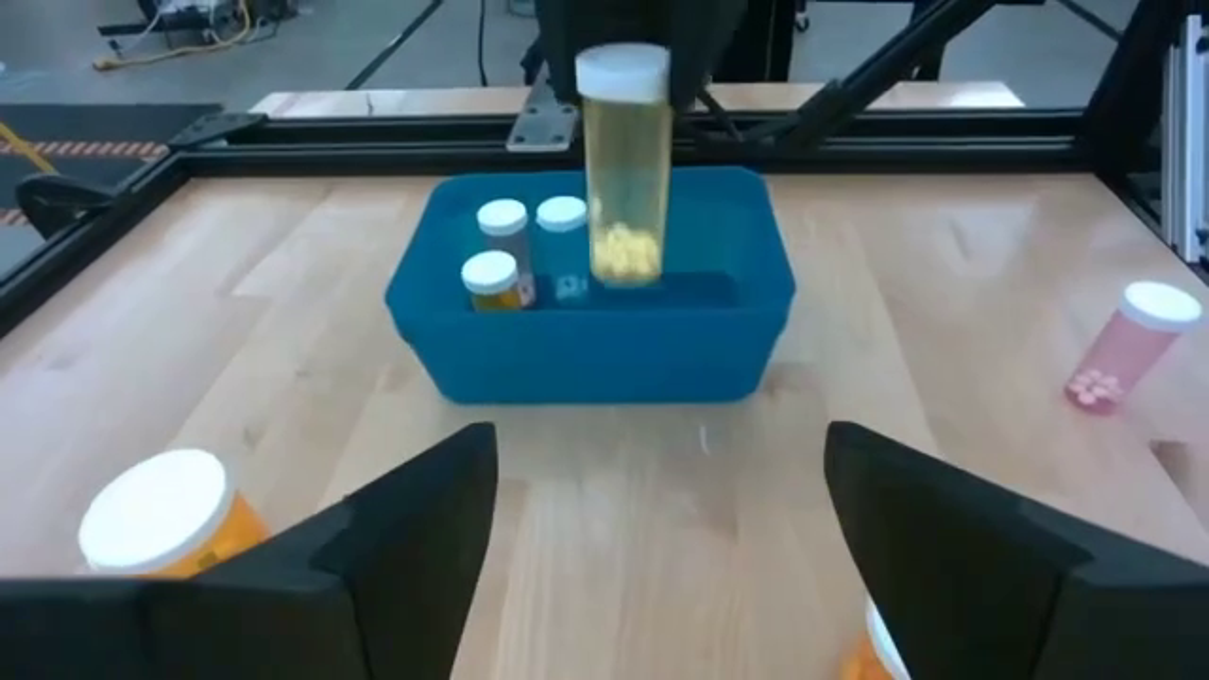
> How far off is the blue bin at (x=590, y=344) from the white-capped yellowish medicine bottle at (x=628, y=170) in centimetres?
12.7 cm.
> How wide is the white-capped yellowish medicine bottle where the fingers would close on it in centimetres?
2.2 cm.
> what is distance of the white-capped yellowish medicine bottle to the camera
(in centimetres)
16.0 cm.
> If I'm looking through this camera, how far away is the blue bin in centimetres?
27.8 cm.
